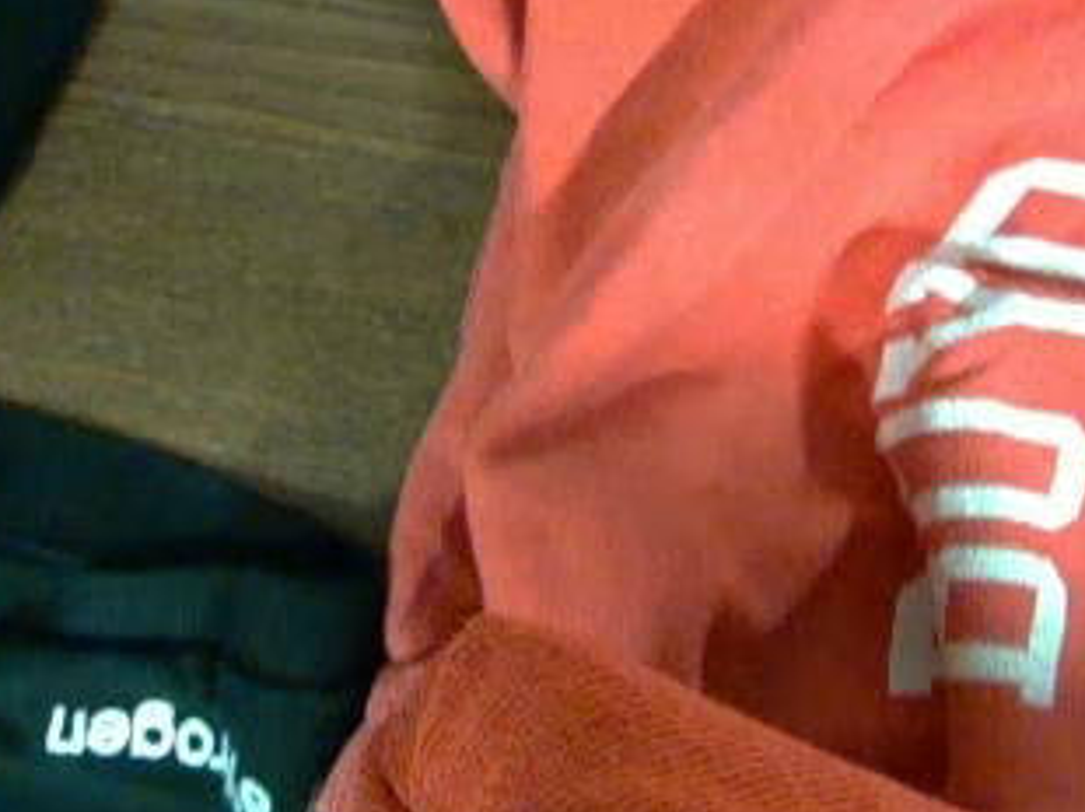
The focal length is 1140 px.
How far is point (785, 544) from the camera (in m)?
0.16
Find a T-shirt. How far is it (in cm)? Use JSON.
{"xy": [999, 544], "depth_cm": 15.6}
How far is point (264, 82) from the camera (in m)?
0.20
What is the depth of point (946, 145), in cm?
16.2
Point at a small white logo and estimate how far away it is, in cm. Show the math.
Position in the image: (145, 733)
Opposite edges: (59, 706), (270, 799)
Apparent span = √((270 − 59)² + (799 − 706)²) = 231 px
Real span ≈ 3.8 cm
Depth = focal length × real span ÷ apparent span = 1140 × 3.8 ÷ 231 = 18.8 cm
